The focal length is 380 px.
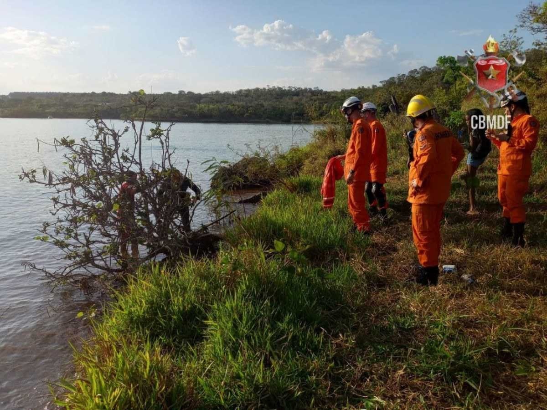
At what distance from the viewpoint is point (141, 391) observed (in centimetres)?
228

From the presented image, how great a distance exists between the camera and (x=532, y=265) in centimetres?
413

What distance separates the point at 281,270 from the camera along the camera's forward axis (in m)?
3.81

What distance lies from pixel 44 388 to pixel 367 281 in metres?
3.25

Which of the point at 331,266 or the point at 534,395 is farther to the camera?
the point at 331,266

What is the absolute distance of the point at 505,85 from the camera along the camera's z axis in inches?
356

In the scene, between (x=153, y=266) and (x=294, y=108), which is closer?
(x=153, y=266)

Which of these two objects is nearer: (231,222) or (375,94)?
(231,222)

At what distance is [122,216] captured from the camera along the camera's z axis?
5180 millimetres

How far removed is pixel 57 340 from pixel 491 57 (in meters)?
11.1

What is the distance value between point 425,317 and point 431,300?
0.95ft

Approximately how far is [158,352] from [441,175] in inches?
120

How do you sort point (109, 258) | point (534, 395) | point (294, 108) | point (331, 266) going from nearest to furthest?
point (534, 395) → point (331, 266) → point (109, 258) → point (294, 108)

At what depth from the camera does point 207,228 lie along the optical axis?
6.88m

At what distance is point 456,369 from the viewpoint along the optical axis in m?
2.69

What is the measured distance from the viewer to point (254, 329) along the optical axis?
3.04 metres

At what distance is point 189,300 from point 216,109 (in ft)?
172

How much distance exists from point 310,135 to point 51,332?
1359cm

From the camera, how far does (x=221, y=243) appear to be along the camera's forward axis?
19.1ft

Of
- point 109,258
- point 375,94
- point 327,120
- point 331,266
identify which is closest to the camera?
point 331,266

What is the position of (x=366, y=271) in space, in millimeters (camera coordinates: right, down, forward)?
(1023, 728, 4211)

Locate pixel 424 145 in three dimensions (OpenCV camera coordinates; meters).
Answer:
(1.49, -0.59, 3.80)

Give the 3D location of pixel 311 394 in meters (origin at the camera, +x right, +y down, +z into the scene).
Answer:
(0.25, 1.26, 2.55)
